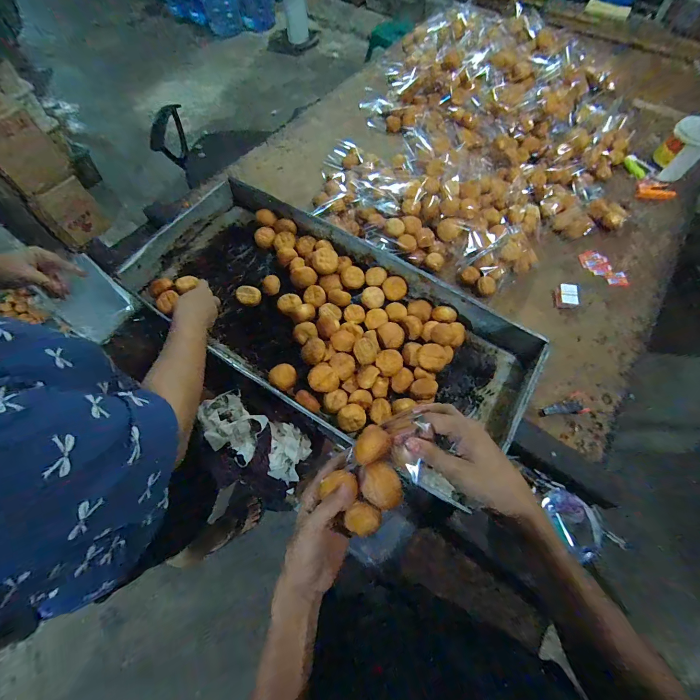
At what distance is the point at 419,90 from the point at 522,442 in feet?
3.732

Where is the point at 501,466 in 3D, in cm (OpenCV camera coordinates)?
(15.7, 12.1, 35.4)

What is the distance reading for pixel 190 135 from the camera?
2.215 meters

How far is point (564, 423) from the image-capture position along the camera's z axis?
2.295 ft

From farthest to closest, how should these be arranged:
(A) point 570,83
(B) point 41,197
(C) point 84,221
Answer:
(C) point 84,221, (B) point 41,197, (A) point 570,83

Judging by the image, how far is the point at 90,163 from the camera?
177.0 centimetres

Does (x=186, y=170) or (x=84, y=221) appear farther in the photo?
(x=84, y=221)

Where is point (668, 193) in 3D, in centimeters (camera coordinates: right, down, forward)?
(91.7, -45.1, 98.3)

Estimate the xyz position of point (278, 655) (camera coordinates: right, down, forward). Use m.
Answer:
(-0.072, 0.309, 0.346)

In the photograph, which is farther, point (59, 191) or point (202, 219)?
point (59, 191)

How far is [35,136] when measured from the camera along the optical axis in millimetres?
1464

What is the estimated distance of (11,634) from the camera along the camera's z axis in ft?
1.542

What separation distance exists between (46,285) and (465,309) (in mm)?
799

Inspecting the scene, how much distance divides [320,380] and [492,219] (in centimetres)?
61.7

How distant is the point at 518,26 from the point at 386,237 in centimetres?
110.6

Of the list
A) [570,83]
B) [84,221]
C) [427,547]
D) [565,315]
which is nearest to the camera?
[427,547]

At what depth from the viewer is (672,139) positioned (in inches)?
37.44

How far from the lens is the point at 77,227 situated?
1.683 m

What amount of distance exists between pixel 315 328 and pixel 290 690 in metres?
0.515

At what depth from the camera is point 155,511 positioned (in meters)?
0.581

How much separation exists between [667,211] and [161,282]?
53.43 inches

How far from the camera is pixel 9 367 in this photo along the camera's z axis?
40.1cm
